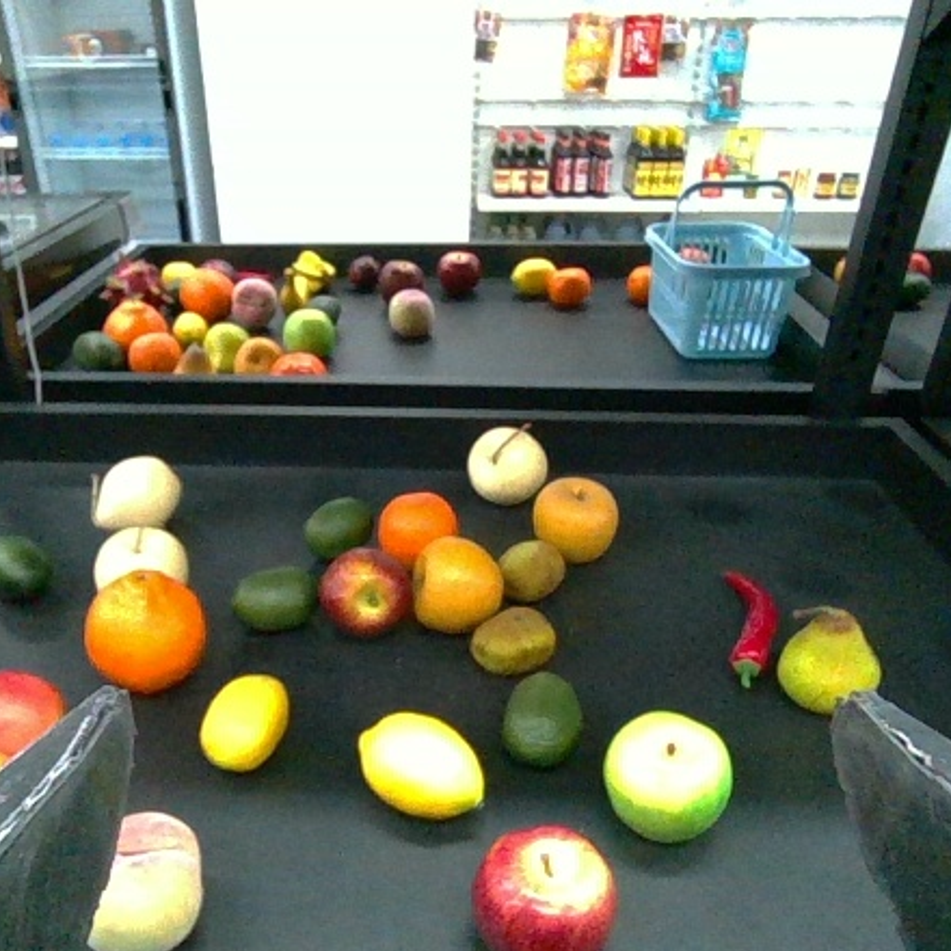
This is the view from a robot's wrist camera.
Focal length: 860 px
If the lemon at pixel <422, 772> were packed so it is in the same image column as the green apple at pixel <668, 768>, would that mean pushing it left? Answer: No.
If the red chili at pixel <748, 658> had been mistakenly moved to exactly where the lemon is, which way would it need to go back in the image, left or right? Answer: Right.
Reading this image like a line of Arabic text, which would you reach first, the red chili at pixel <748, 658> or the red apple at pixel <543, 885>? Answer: The red chili.
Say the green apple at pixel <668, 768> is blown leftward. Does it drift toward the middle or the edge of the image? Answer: The middle.
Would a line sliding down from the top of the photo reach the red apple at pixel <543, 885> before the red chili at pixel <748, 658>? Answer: No.
